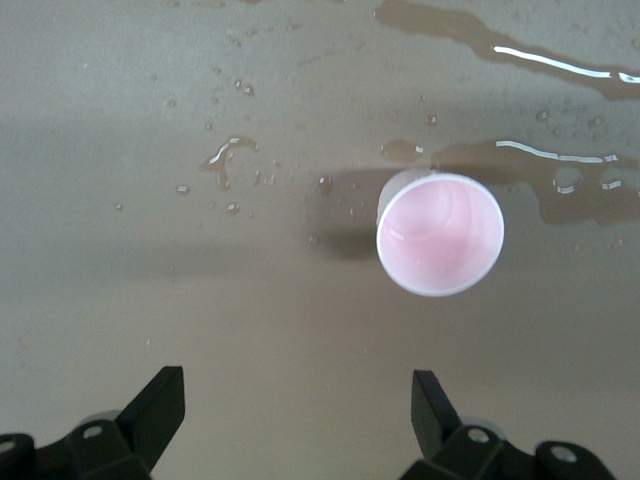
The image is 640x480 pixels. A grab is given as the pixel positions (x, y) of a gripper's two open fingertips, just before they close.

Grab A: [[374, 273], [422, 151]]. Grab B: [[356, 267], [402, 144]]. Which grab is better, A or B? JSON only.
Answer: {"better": "A", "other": "slips"}

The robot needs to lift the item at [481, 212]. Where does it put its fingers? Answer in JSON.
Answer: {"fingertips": [[370, 237], [465, 171]]}

